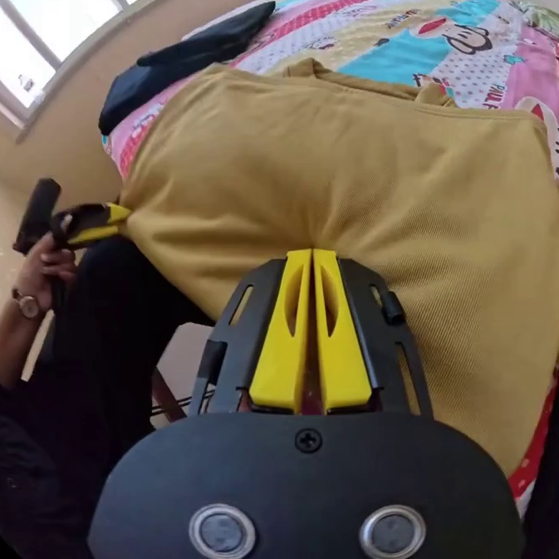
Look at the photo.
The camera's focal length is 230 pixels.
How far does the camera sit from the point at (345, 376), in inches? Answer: Around 2.6 inches.
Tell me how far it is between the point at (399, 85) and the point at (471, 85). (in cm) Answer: Around 13.8 centimetres.
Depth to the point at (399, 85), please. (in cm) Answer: Around 20.8 centimetres.
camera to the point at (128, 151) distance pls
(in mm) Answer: Around 396 millimetres.
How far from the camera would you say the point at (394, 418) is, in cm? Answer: Around 4.7 centimetres.
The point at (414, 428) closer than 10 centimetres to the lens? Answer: Yep.
